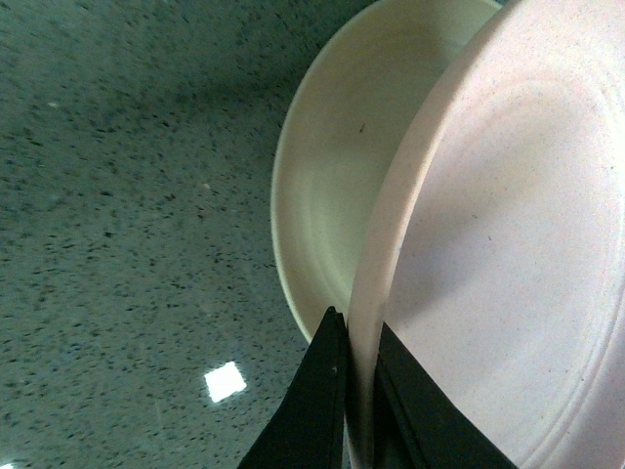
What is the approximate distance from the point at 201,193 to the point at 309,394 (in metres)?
0.126

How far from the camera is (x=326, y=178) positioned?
0.621ft

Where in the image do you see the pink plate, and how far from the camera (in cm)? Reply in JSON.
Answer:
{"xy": [508, 244], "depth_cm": 14.1}

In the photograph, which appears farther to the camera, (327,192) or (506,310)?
(327,192)

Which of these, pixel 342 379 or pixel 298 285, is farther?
pixel 298 285

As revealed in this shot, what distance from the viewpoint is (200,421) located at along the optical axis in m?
0.179

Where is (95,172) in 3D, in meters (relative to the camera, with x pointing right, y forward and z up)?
(-0.087, 0.156, 0.027)

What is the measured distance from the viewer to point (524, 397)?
0.159 metres

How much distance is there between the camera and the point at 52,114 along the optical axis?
0.489ft

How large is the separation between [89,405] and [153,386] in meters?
0.025

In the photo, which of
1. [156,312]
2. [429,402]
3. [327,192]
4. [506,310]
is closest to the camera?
[429,402]

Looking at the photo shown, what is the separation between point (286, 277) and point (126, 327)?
0.071 m

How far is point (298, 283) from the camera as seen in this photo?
17.9 cm

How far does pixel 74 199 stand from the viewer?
153mm

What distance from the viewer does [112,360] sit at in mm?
162

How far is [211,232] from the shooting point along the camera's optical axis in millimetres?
178

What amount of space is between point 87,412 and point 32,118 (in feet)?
0.389

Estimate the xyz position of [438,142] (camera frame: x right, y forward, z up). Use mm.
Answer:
(24, 75, 19)

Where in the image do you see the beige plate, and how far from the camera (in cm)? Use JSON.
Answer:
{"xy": [327, 166], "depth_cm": 18.9}
